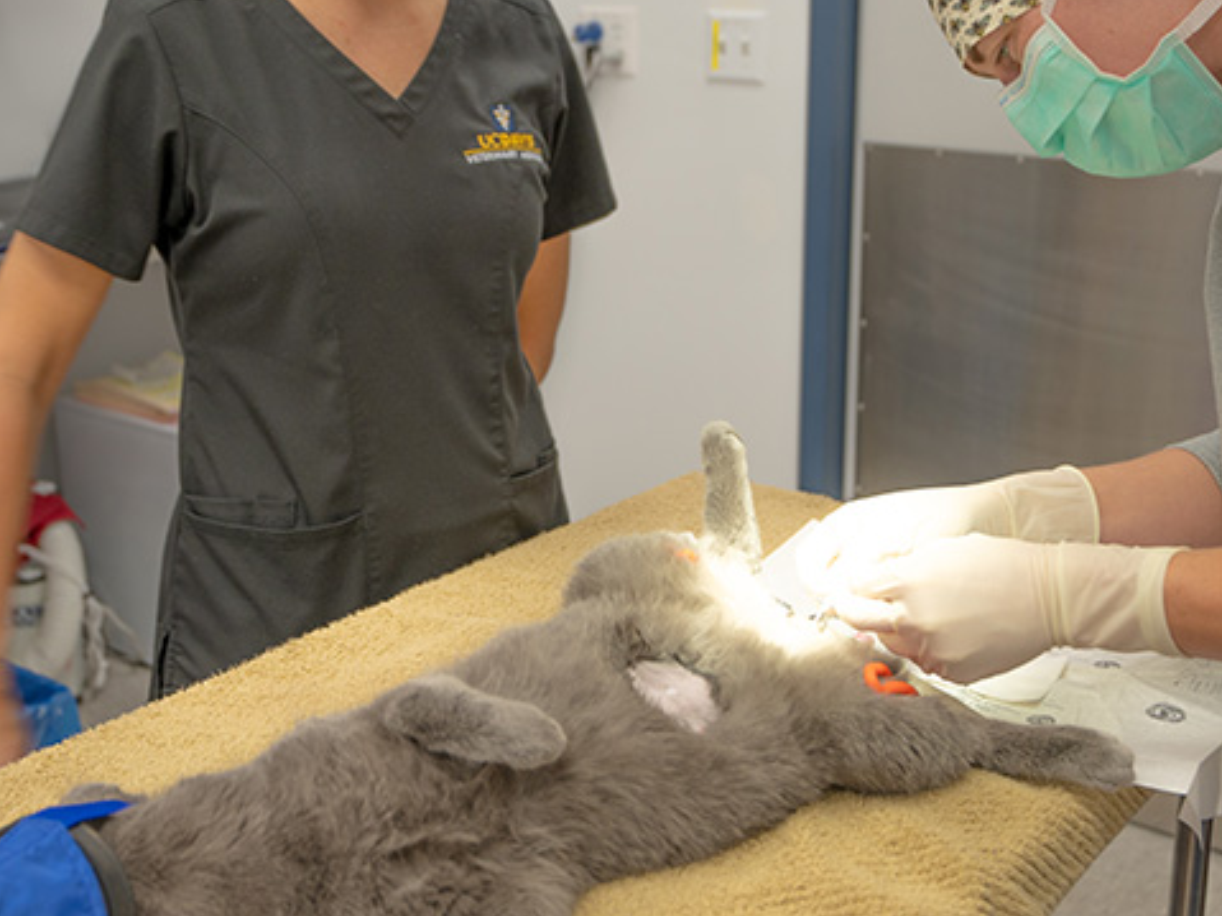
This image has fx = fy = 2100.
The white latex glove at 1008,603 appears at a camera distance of 118 cm.
